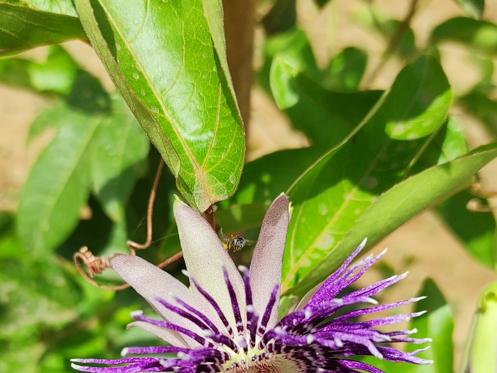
**Question:** Is the white petal at column 208, row 260 or the green leaf at column 365, row 172 the nearer one?
**Answer:** white petal

**Question:** Between the point at column 247, row 285 and the point at column 381, row 158, how much farther out is the latter in inches?
**Answer:** 1.8

**Question:** Range to the point at column 269, row 310 in inches?
**Answer:** 9.6

**Question:** From where this photo was taken, how far away is the dark purple ring of flower in inches?
**Answer:** 10.0

**Question:** What depth does the camera see the point at column 272, row 317 at in inches?
**Answer:** 9.7

**Question:** Quick check: how far is the dark purple ring of flower at column 246, row 359 from the white petal at column 208, row 260 in inches?
**Answer:** 1.1

